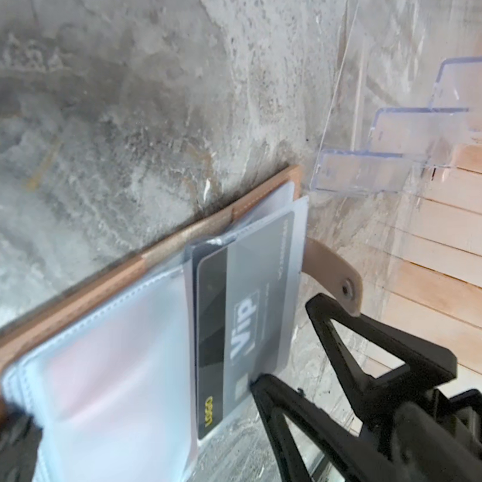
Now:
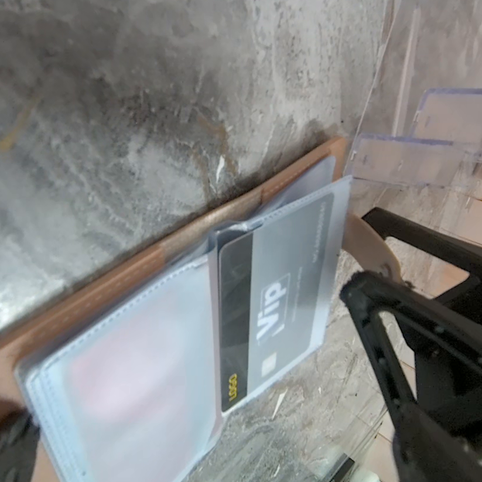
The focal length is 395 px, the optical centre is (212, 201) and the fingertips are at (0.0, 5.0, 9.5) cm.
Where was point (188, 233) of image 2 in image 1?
[167, 246]
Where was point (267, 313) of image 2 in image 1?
[240, 331]
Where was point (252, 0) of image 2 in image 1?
[230, 43]
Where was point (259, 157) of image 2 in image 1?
[239, 177]
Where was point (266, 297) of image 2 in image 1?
[239, 314]
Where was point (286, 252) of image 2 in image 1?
[256, 267]
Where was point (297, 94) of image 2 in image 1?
[269, 119]
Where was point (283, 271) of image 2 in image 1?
[253, 287]
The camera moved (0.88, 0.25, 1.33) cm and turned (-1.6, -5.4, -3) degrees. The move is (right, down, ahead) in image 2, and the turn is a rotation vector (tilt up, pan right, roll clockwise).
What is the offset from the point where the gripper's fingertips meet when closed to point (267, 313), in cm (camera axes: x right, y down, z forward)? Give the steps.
Match in image 1: (240, 331)
Lens distortion: small
Corrected for the turn = (240, 331) rotated by (1.6, 5.4, 3) degrees = (271, 322)
Shift in y = 322 - 313 = 9 px, too small to triangulate
Depth ≈ 16.8 cm
Right of the camera ≈ 2.3 cm
Down from the camera ≈ 4.5 cm
From the fingertips = (right, down, depth) - fingertips = (2.3, 4.5, 16.8) - (0.0, 5.0, 9.5) = (2.3, -0.5, 7.3) cm
Between the fingers? no
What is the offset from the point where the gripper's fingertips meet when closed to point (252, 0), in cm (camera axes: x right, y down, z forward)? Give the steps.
Match in image 1: (230, 43)
Lens distortion: small
Corrected for the turn = (230, 43) rotated by (1.6, 5.4, 3) degrees = (277, 31)
Shift in y = 31 - 0 = 31 px
Pixels from centre = 31 - 201 = -170 px
Depth = (focal length · move down - pixels from centre · move ahead) / shift = (395 · 0.25 - (-170) · 1.33) / 31 = (98.75 - (-226.1)) / 31 = 324.85 / 31 = 10.5 cm
Right of the camera ≈ 1.1 cm
Down from the camera ≈ -5.0 cm
From the fingertips = (right, down, depth) - fingertips = (1.1, -5.0, 10.5) - (0.0, 5.0, 9.5) = (1.1, -10.0, 1.0) cm
Between the fingers? no
